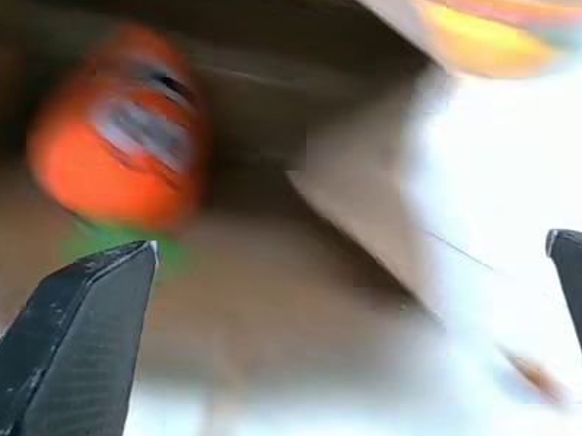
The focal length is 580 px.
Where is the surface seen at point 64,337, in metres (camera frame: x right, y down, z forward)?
(-0.026, 0.014, 0.067)

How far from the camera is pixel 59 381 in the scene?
0.07 metres

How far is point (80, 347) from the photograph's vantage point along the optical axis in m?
0.07

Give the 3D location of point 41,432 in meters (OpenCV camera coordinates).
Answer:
(-0.027, 0.023, 0.063)

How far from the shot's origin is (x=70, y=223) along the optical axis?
0.22 meters

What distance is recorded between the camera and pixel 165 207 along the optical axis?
0.22 m

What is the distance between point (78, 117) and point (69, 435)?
6.36 inches

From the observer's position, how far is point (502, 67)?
394mm

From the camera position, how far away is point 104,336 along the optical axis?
0.08 m

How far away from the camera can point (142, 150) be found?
21.3cm

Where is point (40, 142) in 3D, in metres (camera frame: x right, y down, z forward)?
(-0.095, -0.029, 0.217)

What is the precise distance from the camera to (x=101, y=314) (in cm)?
7.8

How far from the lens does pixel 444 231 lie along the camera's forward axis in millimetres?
268
